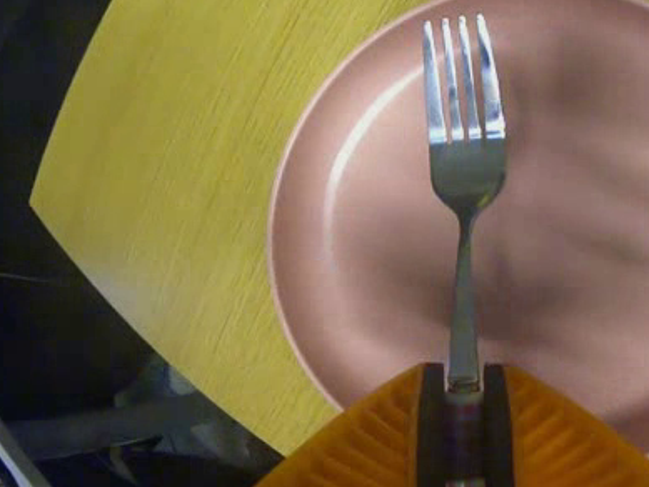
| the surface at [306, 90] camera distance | 27.6 cm |
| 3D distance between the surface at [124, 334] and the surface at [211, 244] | 108.5 cm |
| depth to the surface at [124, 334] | 127.1 cm |
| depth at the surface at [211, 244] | 31.2 cm |
